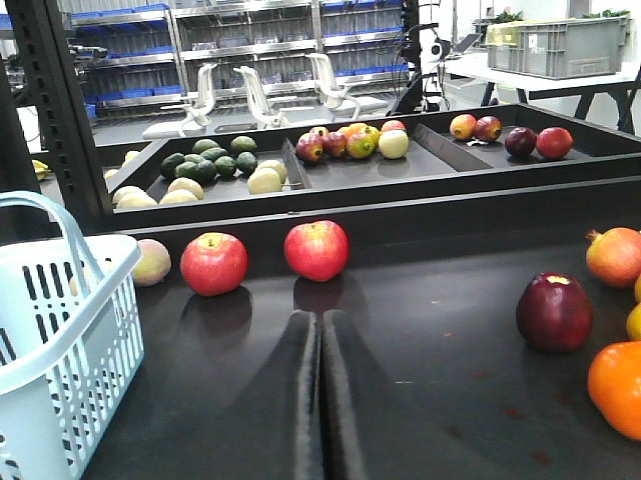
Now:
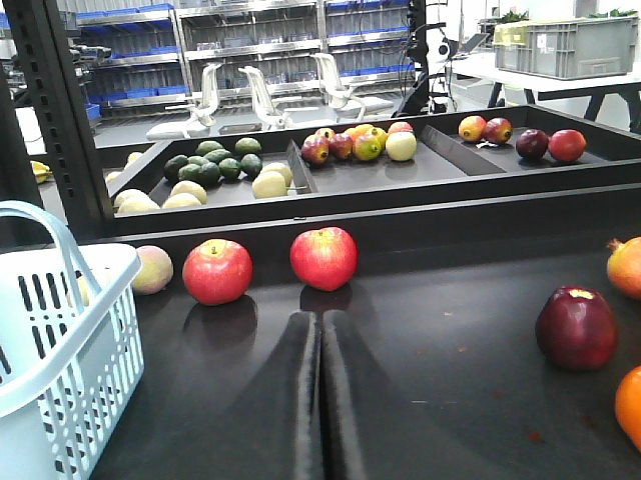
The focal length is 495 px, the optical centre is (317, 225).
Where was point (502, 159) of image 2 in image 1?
[491, 156]
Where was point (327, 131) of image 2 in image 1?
[321, 130]
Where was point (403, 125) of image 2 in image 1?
[395, 124]
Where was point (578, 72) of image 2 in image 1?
[568, 72]
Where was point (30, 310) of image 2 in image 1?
[34, 299]
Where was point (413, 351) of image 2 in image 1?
[401, 336]
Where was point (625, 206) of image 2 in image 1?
[607, 200]
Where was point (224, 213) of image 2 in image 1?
[220, 208]
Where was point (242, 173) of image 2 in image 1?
[238, 171]
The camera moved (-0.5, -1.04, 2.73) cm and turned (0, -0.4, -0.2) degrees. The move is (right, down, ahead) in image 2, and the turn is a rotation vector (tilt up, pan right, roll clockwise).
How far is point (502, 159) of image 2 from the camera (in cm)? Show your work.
Match in image 1: (491, 156)
Lens distortion: small
With the camera's turn undone = (491, 156) rotated by (0, 0.4, 0.2) degrees = (495, 156)
Disparity in x = 495 - 502 = -7 px, too small to triangulate
Estimated depth ~ 129.1 cm
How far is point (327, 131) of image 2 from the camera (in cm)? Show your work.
Match in image 1: (321, 130)
Lens distortion: small
With the camera's turn undone = (321, 130) rotated by (0, 0.4, 0.2) degrees = (325, 130)
Disparity in x = 325 - 327 = -2 px, too small to triangulate
Estimated depth ~ 150.9 cm
